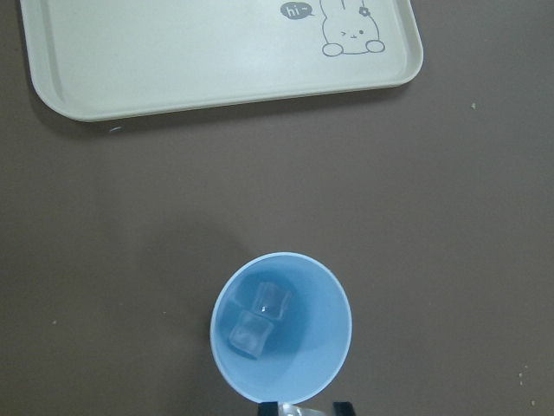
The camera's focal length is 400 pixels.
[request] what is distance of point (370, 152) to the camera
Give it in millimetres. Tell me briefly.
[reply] Relative to the camera, point (370, 152) sits at a depth of 334 mm.
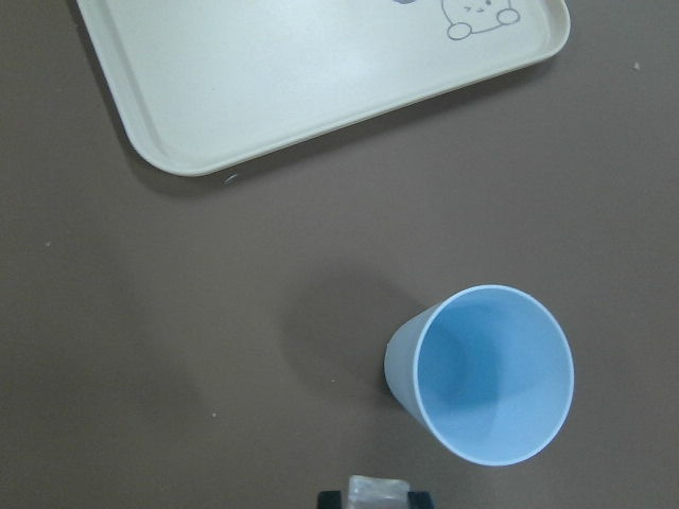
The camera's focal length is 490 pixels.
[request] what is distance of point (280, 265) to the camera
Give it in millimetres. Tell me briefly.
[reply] Relative to the camera, point (280, 265) sits at a depth of 289 mm.
